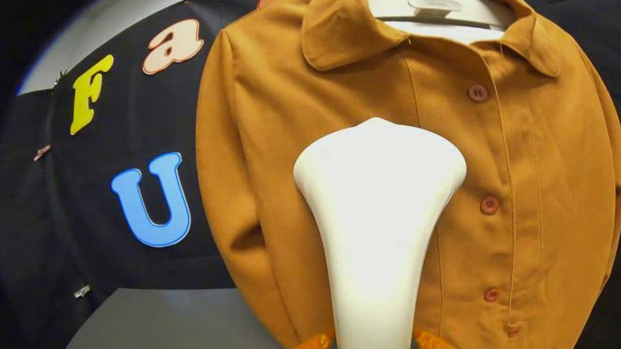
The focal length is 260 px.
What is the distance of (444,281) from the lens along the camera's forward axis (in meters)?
0.18

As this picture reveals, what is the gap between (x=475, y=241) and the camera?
6.71 inches

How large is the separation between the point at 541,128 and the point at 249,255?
27.5 centimetres

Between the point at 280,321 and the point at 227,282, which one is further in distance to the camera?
the point at 227,282

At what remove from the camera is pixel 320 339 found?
4.24 inches

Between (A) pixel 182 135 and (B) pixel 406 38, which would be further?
(A) pixel 182 135

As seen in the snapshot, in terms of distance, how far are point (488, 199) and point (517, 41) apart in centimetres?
16.8

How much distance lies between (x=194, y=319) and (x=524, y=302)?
42.1 centimetres

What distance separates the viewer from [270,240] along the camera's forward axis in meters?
0.19

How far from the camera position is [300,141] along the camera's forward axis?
19.4 cm

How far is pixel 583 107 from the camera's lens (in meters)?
0.14

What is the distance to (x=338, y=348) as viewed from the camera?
0.10 meters

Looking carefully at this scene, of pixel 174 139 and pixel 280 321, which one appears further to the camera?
pixel 174 139

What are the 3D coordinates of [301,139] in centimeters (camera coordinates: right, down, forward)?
(-0.7, -3.0, 19.4)

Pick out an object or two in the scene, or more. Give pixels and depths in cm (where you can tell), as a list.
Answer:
- mustard-brown jacket [546,181]: 15.6 cm
- white garment steamer [377,238]

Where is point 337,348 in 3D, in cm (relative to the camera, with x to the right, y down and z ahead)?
(0.7, 9.1, 9.6)

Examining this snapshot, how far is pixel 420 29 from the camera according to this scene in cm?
18.0

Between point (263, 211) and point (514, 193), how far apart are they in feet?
0.65
